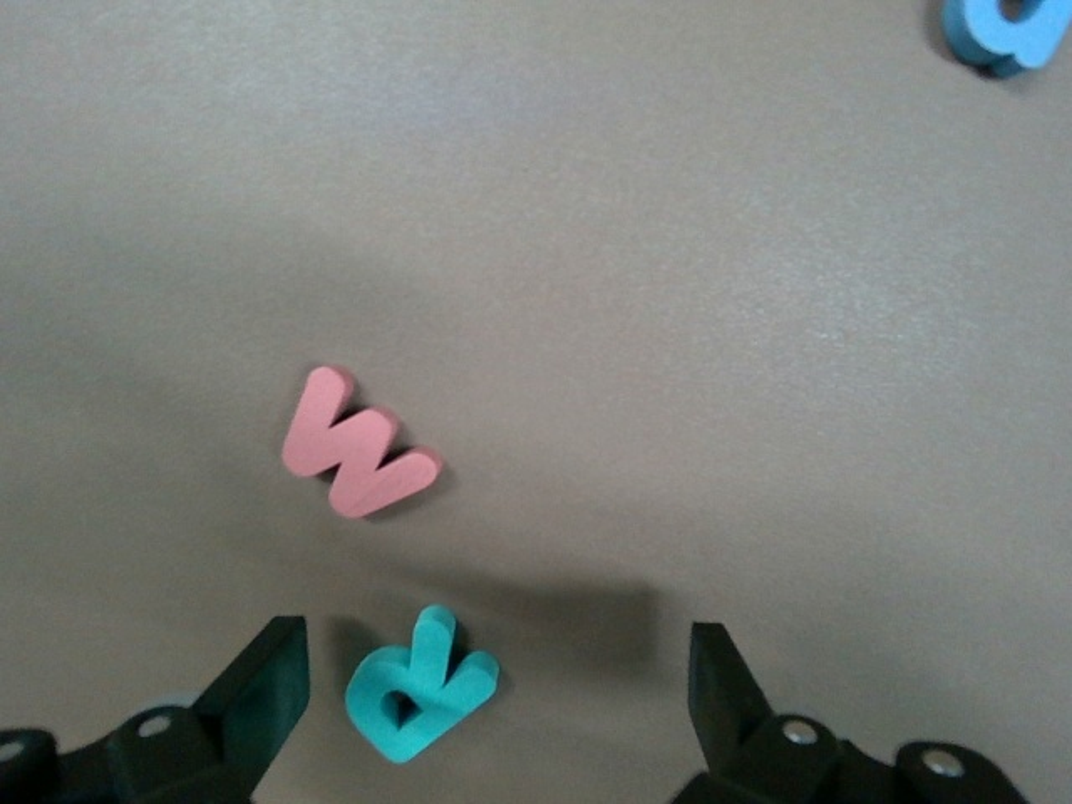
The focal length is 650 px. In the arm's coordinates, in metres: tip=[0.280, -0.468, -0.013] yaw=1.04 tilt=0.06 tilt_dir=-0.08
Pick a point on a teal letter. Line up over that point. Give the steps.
Teal letter: pixel (419, 687)
Spot straight below the gripper: (500, 654)
Offset right in the picture ≈ -0.018 m
Offset up in the picture ≈ -0.003 m
Picture right, in the arm's axes = (cos(yaw), sin(yaw)) = (cos(1.04), sin(1.04)) = (0.506, 0.862)
Picture up, in the arm's axes = (-sin(yaw), cos(yaw)) = (-0.862, 0.506)
Move = offset right × picture right + offset up × picture up = -0.018 × (0.506, 0.862) + (-0.003) × (-0.862, 0.506) = (-0.007, -0.017) m
New position = tip + move = (0.280, -0.468) + (-0.007, -0.017) = (0.273, -0.485) m
Length of the move = √((-0.007)² + (-0.017)²) = 0.018 m
Lined up already (within 0.02 m)? 0.018 < 0.02, so yes
